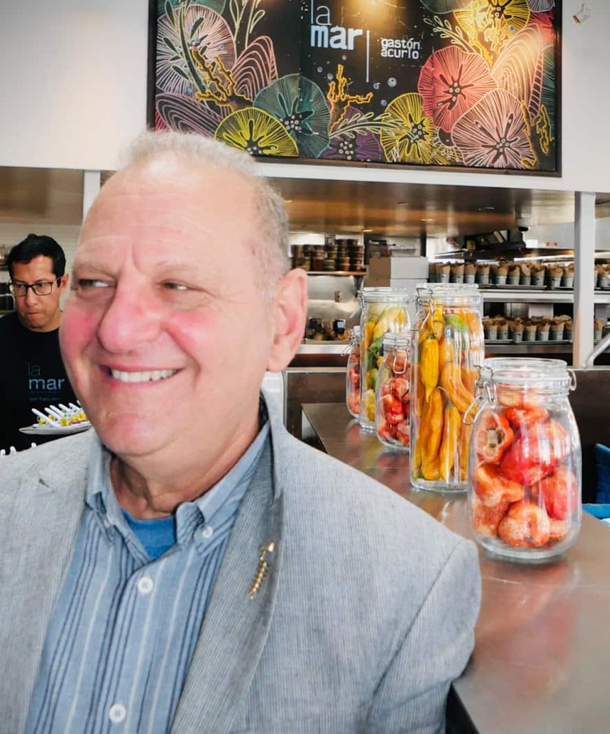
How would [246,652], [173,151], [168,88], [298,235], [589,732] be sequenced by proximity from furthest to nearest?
[298,235] > [168,88] > [173,151] > [246,652] > [589,732]

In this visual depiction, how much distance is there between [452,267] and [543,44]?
1.75 metres

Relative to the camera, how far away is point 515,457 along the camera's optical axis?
42.6 inches

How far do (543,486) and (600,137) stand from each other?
16.5 feet

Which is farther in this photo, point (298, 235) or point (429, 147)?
point (298, 235)

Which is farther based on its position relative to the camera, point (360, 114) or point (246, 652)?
point (360, 114)

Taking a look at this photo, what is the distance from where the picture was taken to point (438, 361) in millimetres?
1432

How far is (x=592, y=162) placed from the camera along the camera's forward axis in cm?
545

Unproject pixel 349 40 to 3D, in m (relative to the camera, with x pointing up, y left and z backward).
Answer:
(2.10, -0.29, -5.17)

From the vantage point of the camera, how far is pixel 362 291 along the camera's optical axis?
231 centimetres

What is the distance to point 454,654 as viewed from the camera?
0.77m

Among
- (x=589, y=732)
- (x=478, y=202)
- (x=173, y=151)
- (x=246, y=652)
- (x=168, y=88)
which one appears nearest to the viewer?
(x=589, y=732)

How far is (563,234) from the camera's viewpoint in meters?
8.38

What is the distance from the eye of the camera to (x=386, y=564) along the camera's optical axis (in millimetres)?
834

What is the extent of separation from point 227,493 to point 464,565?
0.33 m

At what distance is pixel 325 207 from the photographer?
6431mm

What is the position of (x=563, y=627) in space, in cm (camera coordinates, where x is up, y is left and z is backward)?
(-29, -29, -86)

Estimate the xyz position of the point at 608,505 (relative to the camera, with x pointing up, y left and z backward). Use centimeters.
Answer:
(-29, -63, -160)

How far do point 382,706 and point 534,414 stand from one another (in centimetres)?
49

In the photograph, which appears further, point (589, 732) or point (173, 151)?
point (173, 151)

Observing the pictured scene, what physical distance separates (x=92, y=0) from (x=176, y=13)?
19.8 inches

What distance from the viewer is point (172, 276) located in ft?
3.19

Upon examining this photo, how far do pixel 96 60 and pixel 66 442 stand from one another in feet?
14.1
